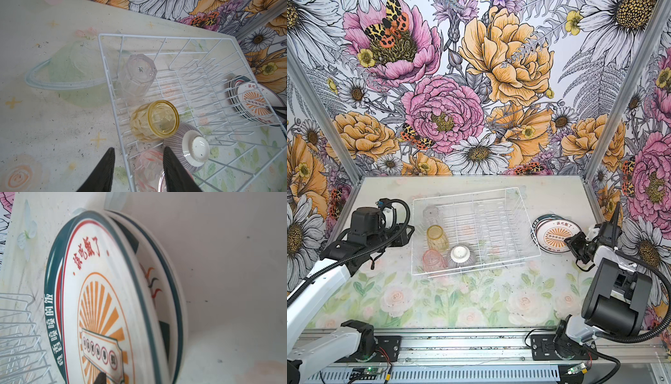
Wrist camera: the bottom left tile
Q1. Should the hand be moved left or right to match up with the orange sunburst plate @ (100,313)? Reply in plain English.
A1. left

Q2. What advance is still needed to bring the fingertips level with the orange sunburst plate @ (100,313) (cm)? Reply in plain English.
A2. 3.3 centimetres ahead.

